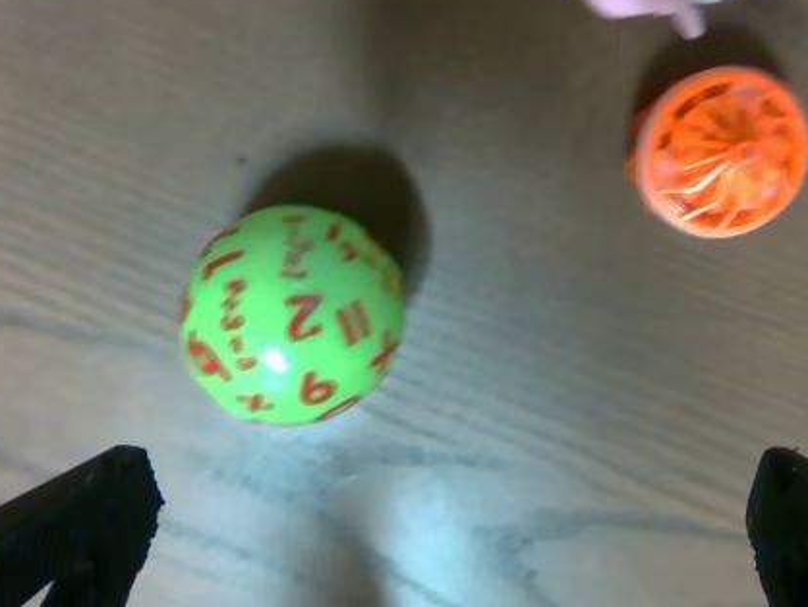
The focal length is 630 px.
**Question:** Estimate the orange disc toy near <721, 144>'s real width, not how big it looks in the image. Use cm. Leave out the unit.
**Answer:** 5.3

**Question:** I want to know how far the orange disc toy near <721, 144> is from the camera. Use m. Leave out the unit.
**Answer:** 0.188

